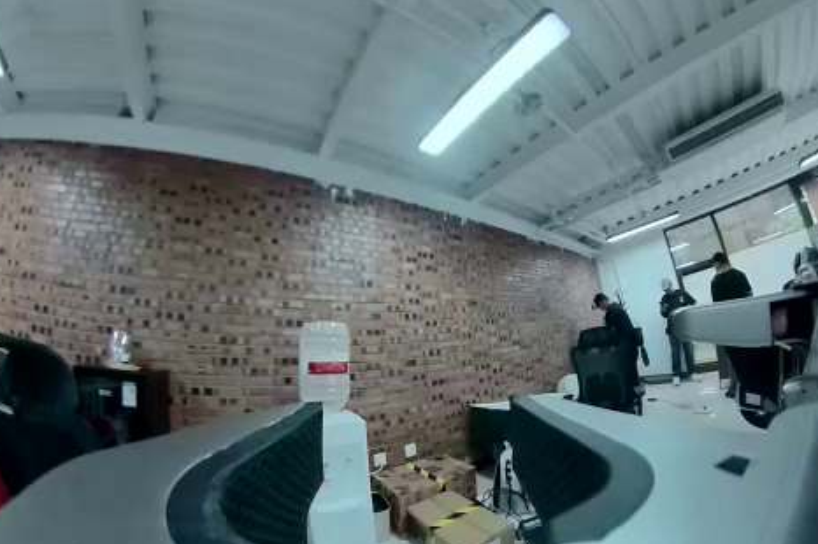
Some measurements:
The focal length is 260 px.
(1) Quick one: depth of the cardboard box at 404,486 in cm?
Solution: Roughly 135.1 cm
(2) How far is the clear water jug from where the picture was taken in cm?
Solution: Roughly 117.2 cm
